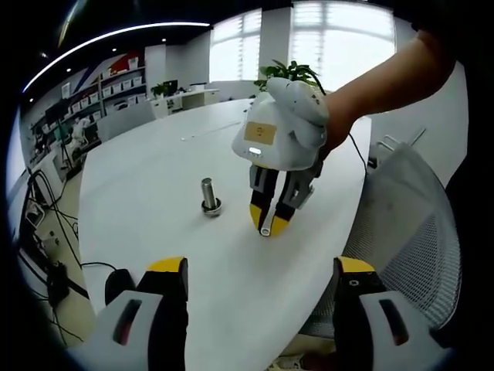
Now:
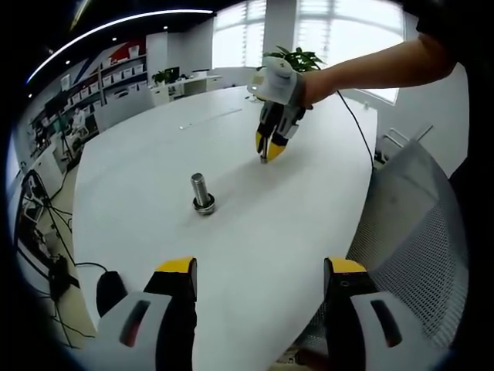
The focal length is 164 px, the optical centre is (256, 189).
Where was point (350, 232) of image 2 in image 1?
[347, 229]
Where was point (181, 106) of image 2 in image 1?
[182, 118]
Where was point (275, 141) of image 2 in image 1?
moved
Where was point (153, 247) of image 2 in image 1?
[163, 247]
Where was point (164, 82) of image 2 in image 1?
[162, 95]
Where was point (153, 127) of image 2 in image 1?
[156, 139]
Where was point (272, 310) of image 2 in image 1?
[279, 301]
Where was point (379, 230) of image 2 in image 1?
[374, 227]
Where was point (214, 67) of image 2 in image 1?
[211, 81]
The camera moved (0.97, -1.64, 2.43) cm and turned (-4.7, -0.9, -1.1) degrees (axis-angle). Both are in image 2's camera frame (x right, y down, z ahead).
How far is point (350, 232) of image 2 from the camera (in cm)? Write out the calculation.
Same point in image 1: (347, 229)
Lens distortion: too large to triangulate
Estimated depth ≈ 23.2 cm
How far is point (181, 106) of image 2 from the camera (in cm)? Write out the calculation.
Same point in image 1: (182, 118)
Lens distortion: too large to triangulate
Estimated depth ≈ 75.4 cm
